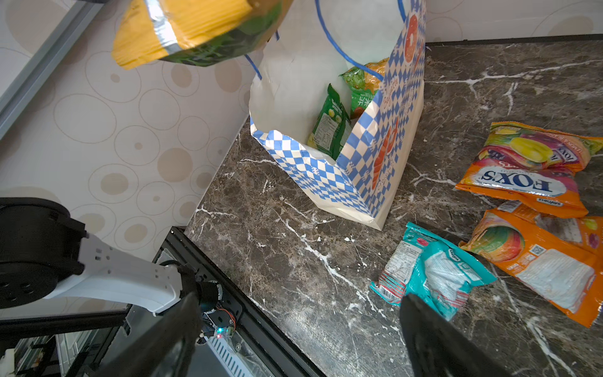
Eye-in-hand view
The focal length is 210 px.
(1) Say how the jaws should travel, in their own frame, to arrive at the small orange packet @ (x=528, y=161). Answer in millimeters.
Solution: Right: 348 millimetres, then down: 24 millimetres, then forward: 246 millimetres.
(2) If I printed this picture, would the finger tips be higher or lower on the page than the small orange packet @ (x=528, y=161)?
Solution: Lower.
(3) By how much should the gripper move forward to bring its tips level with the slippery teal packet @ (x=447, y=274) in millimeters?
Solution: Approximately 169 millimetres.
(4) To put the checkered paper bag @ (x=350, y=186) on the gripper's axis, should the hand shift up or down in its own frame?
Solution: Down.
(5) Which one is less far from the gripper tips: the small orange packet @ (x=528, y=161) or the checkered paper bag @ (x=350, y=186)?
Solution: The checkered paper bag.
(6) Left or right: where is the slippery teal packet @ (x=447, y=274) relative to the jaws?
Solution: Right.
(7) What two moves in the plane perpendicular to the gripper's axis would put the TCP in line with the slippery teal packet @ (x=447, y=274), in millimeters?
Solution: Right: 219 millimetres, then down: 164 millimetres.
